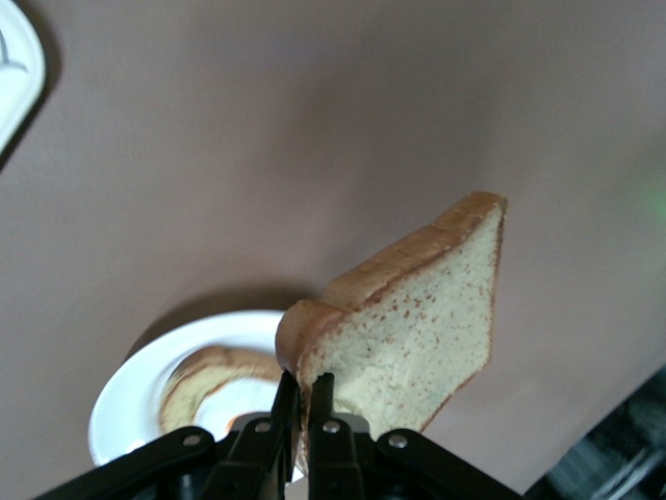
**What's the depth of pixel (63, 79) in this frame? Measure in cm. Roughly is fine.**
22

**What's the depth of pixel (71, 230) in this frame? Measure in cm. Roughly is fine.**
26

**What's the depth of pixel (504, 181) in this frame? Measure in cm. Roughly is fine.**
34

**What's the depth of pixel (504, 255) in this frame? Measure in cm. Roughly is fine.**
38

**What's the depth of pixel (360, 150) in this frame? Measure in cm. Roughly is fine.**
29

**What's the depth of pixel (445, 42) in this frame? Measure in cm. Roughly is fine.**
27

